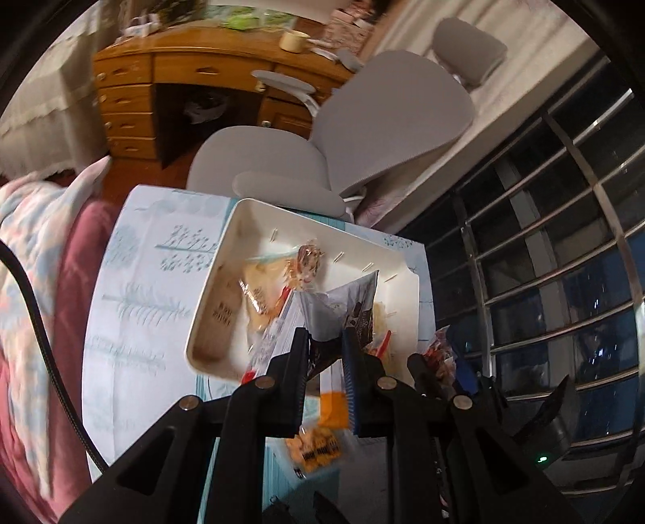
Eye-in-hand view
If you measured straight from the white tray near (210, 290) to the surface at (317, 242) with a ruler, what would you get?
Around 19.8 cm

Please tell me whether the surface at (496, 354) or the white tray near (210, 290) is farther from the camera.
The surface at (496, 354)

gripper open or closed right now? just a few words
Open, jaws apart.

Is the spot near (308, 258) at less than 20 cm from the camera?
No

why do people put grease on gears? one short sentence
Grease reduces friction and wear between the gear teeth.

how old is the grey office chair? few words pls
Can't tell from the photo.

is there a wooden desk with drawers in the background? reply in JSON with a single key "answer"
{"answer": "yes"}

How far away does the surface at (360, 244) sit from the point where this was shot?
Around 41.1 cm

